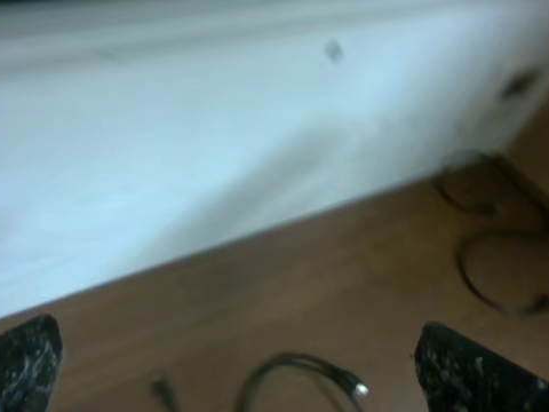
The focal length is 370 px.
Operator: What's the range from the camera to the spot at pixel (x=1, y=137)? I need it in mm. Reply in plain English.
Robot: The spot at pixel (x=1, y=137) sits 309 mm from the camera.
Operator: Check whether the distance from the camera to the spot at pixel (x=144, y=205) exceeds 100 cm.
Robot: no
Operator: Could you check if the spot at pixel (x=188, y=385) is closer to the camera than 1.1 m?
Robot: yes
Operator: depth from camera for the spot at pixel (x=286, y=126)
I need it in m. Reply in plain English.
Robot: Relative to the camera, the spot at pixel (x=286, y=126) sits at a depth of 0.481 m.
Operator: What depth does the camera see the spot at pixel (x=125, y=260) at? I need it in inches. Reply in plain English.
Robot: The range from the camera to the spot at pixel (x=125, y=260) is 21.0 in.
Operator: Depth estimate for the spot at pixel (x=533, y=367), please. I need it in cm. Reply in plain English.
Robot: The distance between the lens and the spot at pixel (x=533, y=367) is 57.7 cm.
